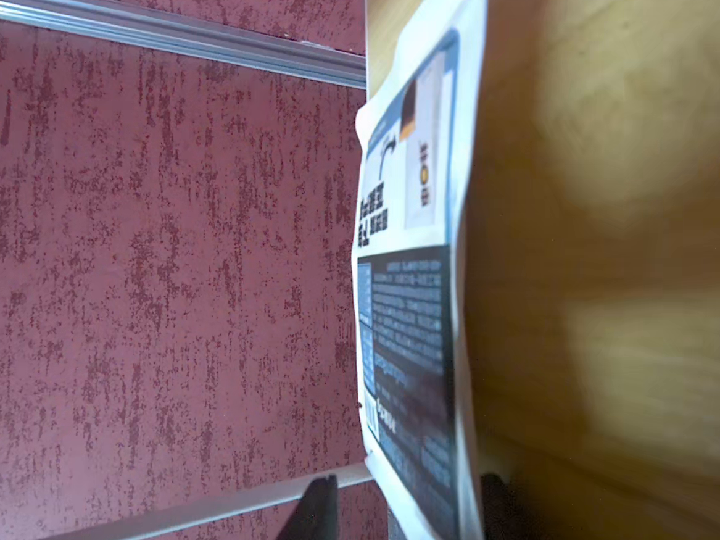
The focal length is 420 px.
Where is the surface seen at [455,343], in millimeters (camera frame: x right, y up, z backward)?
(20, -14, -83)

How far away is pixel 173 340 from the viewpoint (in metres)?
0.565

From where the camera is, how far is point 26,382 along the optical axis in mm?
513

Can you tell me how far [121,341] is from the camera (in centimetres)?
54.6

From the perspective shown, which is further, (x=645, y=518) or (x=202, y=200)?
(x=202, y=200)

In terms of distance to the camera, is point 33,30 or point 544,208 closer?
point 544,208

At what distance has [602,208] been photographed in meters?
0.067

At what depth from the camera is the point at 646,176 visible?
0.059 meters

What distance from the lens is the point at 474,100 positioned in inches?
3.06

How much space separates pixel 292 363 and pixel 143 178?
30.2 cm

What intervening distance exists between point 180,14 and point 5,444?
20.66 inches

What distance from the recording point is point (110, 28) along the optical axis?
0.558 meters

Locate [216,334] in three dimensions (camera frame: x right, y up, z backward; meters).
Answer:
(-0.189, -0.081, -0.582)

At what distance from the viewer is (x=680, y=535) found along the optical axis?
0.181 ft

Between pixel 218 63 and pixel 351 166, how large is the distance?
231 mm

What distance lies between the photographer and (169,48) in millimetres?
590

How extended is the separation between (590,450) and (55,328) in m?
0.604

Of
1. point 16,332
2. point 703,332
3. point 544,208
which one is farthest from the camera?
point 16,332

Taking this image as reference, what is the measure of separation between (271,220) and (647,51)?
1.930ft

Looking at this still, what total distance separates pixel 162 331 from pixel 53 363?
0.114 meters

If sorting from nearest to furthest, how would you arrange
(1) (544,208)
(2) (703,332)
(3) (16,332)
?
(2) (703,332) → (1) (544,208) → (3) (16,332)

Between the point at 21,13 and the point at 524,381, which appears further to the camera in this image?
the point at 21,13

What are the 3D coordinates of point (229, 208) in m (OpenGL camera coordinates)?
(-0.179, 0.080, -0.602)
